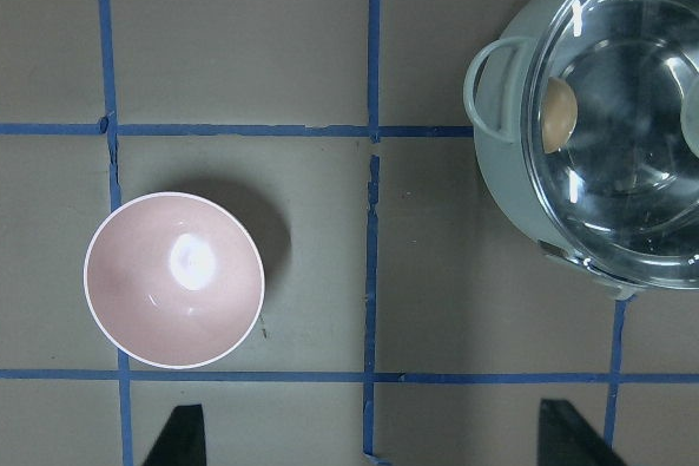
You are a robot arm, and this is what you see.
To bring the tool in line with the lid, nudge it right.
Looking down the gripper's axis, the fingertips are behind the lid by 32.0 cm.
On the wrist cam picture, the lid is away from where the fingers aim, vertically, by 8.2 cm up.
